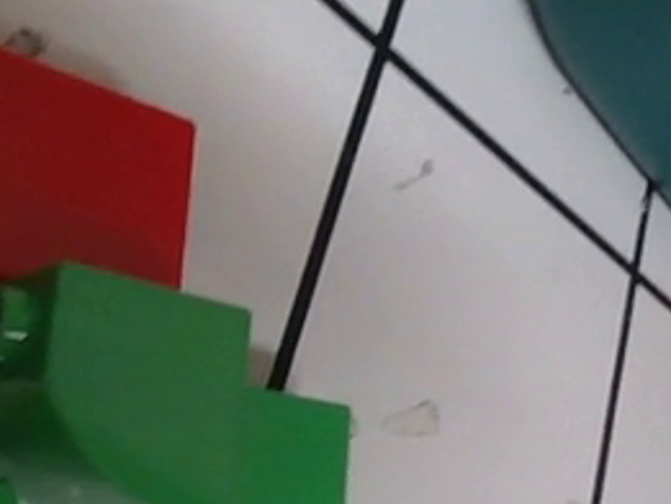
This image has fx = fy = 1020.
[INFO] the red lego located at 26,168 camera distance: 145 mm
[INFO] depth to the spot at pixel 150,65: 180 mm
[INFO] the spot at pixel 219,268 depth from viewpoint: 182 mm
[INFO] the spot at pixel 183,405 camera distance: 136 mm
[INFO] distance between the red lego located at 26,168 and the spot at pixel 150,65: 42 mm
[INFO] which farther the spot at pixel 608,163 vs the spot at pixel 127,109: the spot at pixel 608,163
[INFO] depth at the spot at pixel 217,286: 181 mm
